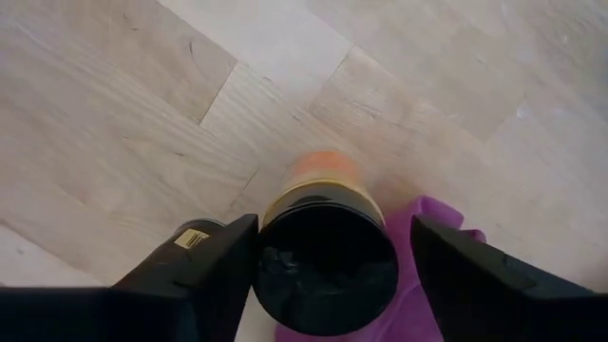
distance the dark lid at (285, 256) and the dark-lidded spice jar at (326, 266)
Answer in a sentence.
The Euclidean distance from the dark lid at (285, 256) to the dark-lidded spice jar at (326, 266) measures 1.2 centimetres.
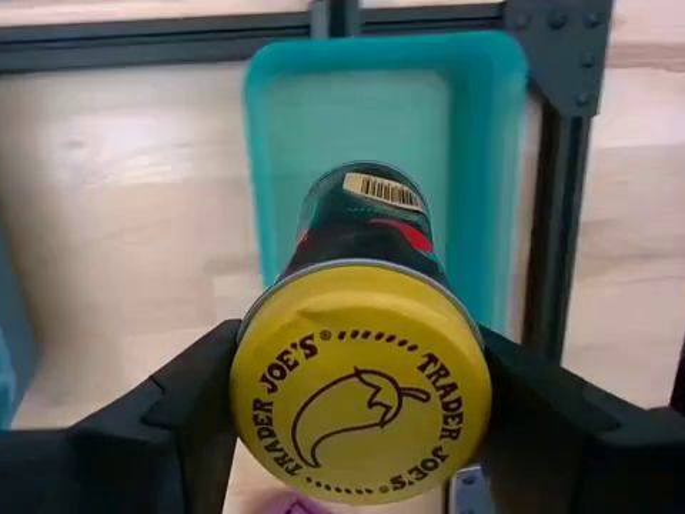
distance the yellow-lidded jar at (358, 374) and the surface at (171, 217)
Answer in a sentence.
The Euclidean distance from the yellow-lidded jar at (358, 374) to the surface at (171, 217) measures 21.9 centimetres.
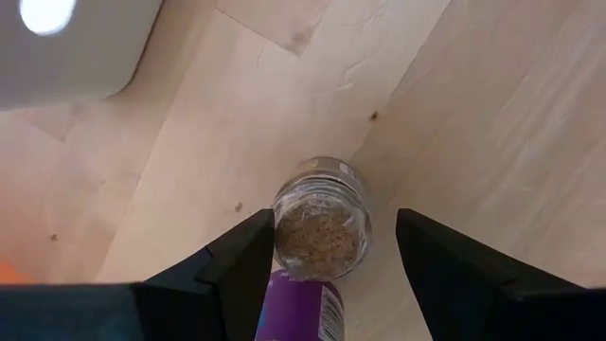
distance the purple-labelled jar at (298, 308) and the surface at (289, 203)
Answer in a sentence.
The Euclidean distance from the purple-labelled jar at (298, 308) to the surface at (289, 203) measures 4.9 centimetres.
